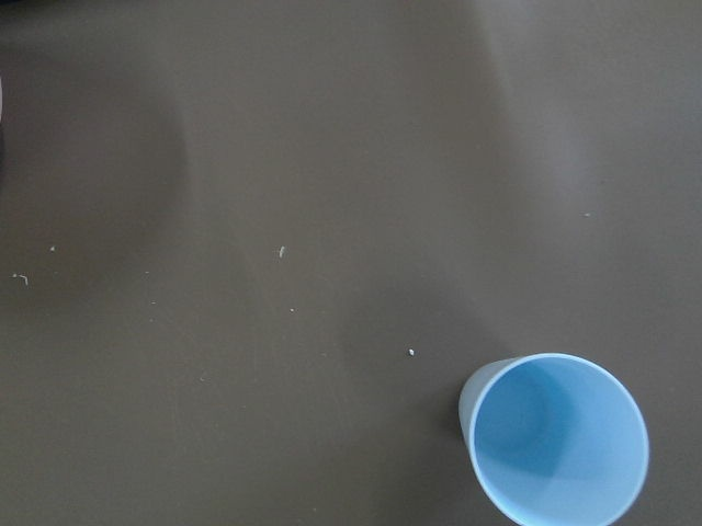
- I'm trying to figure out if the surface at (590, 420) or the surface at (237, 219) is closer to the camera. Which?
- the surface at (590, 420)
